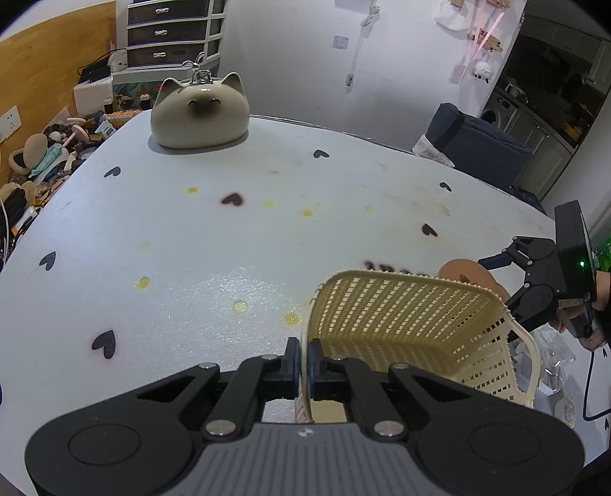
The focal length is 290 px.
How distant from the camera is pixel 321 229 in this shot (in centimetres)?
36.0

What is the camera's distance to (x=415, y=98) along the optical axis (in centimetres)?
95.4

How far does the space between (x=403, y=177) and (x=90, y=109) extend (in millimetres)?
1139

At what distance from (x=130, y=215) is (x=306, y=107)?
3.344 ft

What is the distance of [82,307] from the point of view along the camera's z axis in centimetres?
23.5

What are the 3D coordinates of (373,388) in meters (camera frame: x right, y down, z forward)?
(0.021, 0.033, 0.079)

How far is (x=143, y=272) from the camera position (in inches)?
10.85

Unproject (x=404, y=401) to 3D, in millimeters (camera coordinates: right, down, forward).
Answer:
(31, 37, 77)

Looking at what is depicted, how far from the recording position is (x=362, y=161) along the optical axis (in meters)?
0.48

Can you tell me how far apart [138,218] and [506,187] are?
1.03 meters

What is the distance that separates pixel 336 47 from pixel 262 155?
2.705 feet

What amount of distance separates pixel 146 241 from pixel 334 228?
23.7cm

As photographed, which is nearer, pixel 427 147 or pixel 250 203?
pixel 250 203

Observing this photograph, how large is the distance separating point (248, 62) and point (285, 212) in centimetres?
98.9

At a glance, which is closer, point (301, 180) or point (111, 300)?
point (111, 300)

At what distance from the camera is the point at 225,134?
16.47 inches

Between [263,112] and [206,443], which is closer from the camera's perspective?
[206,443]

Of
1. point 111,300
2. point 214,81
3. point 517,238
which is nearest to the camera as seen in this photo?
point 111,300

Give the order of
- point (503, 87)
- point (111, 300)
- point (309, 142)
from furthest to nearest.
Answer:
point (503, 87) → point (309, 142) → point (111, 300)

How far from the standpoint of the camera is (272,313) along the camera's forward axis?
27.9cm

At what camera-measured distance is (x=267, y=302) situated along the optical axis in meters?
0.28

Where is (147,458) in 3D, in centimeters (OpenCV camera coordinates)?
(-3.3, 3.8, 4.4)

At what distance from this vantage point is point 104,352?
0.22m
